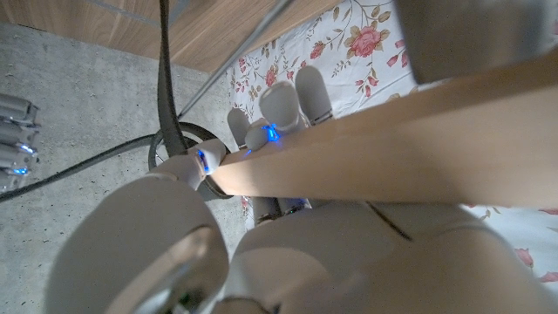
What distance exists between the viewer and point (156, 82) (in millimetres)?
687

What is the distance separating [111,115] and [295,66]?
1.909 feet

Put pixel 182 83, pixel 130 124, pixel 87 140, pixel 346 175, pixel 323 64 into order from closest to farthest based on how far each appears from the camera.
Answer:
pixel 346 175
pixel 323 64
pixel 87 140
pixel 130 124
pixel 182 83

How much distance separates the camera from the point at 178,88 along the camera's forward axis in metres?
0.74

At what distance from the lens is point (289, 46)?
22.41 inches

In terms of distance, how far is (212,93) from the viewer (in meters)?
0.82

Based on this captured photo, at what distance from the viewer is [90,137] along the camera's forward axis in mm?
571

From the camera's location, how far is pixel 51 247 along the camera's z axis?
521mm

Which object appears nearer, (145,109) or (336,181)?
(336,181)

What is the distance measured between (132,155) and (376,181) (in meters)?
0.77

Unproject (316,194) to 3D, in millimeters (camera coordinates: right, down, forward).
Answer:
(19, 14, 87)

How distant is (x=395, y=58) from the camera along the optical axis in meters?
0.38

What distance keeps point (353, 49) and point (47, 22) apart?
726 millimetres

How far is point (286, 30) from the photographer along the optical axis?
530 mm

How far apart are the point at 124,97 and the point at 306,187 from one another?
760 mm

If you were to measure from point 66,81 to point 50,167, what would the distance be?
8.69 inches

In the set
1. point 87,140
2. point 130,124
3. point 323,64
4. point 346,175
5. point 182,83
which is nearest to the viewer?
point 346,175

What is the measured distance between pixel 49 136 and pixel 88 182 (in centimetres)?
14.0

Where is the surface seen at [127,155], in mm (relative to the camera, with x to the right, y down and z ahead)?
(-480, -19, 634)

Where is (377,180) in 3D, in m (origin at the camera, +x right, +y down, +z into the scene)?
(0.035, 0.006, 0.066)

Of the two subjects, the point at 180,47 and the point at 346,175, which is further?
the point at 180,47

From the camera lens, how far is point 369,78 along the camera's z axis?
1.382 feet

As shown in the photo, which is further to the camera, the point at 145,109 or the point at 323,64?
the point at 145,109
